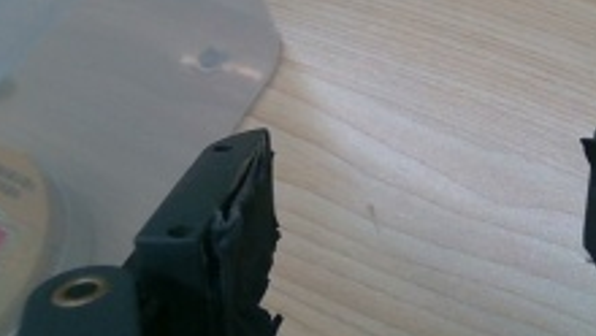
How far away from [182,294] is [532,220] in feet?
0.439

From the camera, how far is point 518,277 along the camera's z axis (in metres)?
0.169

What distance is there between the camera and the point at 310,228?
0.638 ft

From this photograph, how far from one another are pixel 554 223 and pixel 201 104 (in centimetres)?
12.1

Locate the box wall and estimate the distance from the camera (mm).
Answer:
(14, 6), 128 mm

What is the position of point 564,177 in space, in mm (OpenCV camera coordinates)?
(85, 3, 179)

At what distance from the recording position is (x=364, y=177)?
198 millimetres

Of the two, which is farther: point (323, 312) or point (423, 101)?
point (423, 101)

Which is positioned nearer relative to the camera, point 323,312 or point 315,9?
point 323,312

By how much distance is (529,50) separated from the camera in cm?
20.3

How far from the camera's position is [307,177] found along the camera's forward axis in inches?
8.00

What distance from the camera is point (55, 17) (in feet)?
0.443

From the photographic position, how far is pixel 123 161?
0.637 ft

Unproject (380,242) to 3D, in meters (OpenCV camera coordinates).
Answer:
(0.026, 0.023, 0.186)

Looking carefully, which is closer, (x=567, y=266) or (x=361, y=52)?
(x=567, y=266)

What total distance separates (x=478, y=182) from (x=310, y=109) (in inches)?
2.62

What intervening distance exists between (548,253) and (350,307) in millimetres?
61

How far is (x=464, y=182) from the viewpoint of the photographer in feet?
0.614
